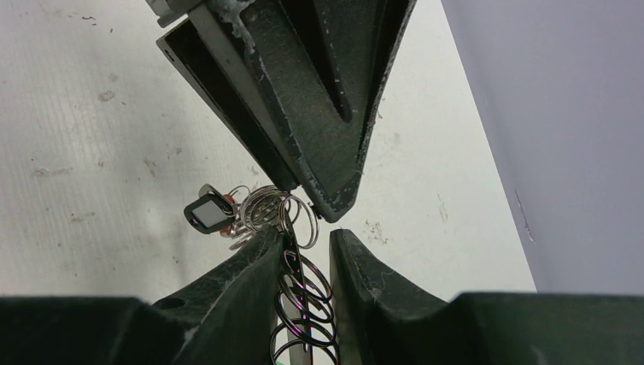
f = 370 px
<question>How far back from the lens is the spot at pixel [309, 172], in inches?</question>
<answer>about 4.6 inches</answer>
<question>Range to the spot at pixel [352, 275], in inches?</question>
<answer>about 3.6 inches</answer>
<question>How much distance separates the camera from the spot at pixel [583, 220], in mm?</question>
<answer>about 601 millimeters</answer>
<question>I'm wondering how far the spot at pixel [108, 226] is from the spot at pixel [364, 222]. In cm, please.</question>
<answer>about 25.0 centimeters</answer>
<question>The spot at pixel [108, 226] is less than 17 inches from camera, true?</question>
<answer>yes</answer>
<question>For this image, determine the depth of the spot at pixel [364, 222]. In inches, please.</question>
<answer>about 16.0 inches</answer>
